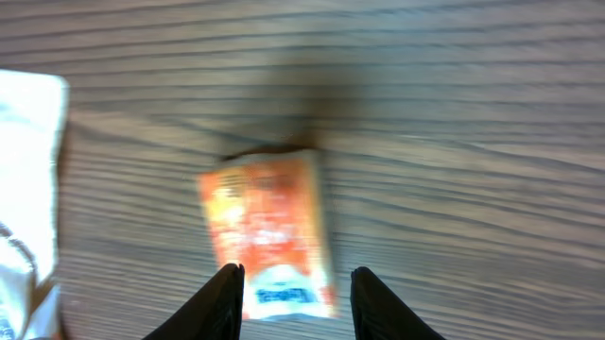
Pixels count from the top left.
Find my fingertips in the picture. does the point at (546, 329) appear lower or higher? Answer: Lower
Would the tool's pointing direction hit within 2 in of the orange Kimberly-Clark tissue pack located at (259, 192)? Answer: Yep
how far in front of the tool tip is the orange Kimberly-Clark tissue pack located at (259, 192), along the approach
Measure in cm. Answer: 3.8
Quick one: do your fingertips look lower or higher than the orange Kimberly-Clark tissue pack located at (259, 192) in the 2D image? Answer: Lower
